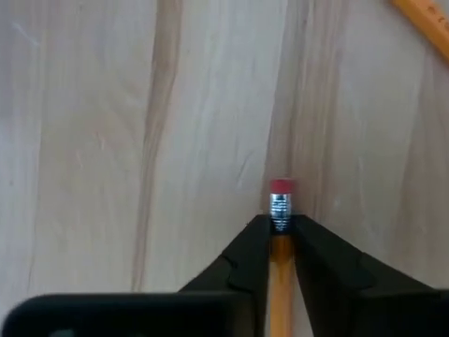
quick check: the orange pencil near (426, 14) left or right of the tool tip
right

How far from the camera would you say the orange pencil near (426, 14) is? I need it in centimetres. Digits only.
8.4

